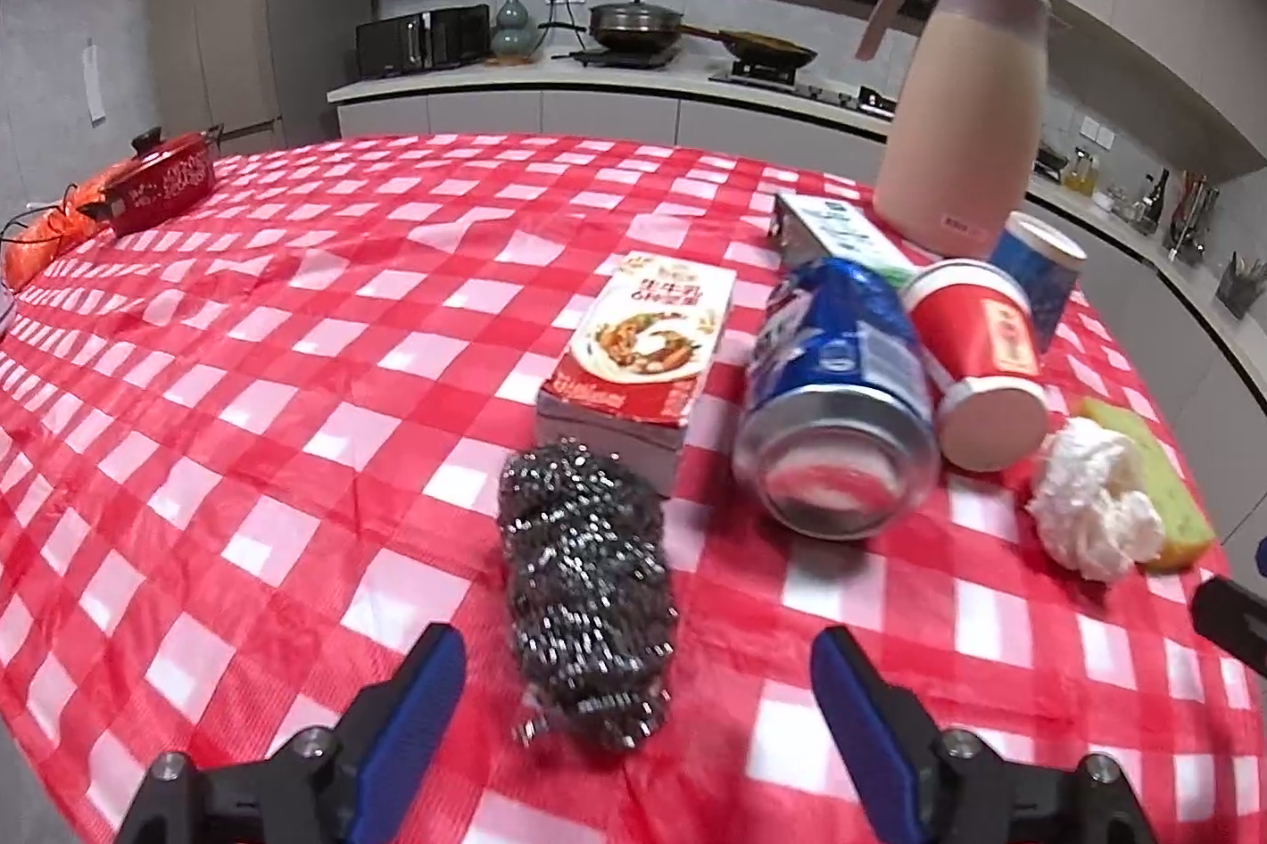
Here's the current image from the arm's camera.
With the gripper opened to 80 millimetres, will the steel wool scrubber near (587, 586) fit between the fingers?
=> Yes.
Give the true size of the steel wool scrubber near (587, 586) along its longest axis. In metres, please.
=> 0.08 metres.
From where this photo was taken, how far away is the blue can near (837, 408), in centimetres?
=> 14 centimetres.
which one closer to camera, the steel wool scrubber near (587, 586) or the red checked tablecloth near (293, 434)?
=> The steel wool scrubber.
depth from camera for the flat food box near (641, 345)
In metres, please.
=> 0.19 metres.
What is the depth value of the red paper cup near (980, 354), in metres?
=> 0.18 metres.
